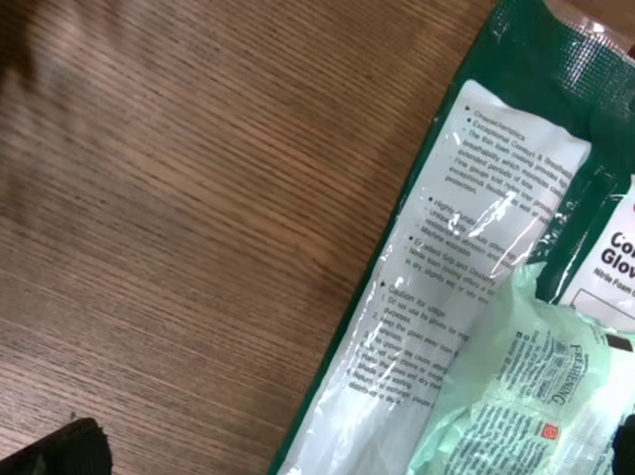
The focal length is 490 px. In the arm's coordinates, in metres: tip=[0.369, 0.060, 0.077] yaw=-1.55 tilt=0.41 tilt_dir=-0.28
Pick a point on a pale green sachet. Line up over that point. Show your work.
Pale green sachet: pixel (552, 376)
Going straight down, the gripper lands at: (332, 347)
Gap right in the image ≈ 0.065 m
Gap up in the image ≈ -0.001 m
Image right, in the arm's axes = (cos(yaw), sin(yaw)) = (cos(-1.55), sin(-1.55)) = (0.021, -1.000)
Image up, in the arm's axes = (-sin(yaw), cos(yaw)) = (1.000, 0.021)
Move = gap right × image right + gap up × image up = 0.065 × (0.021, -1.000) + (-0.001) × (1.000, 0.021) = (0.000, -0.065) m
Goal = tip + move = (0.369, 0.060) + (0.000, -0.065) = (0.369, -0.005) m
Length of the move = √(0.000² + (-0.065)²) = 0.065 m
Already lined up (within 0.02 m)? 0.065 ≥ 0.02, so no
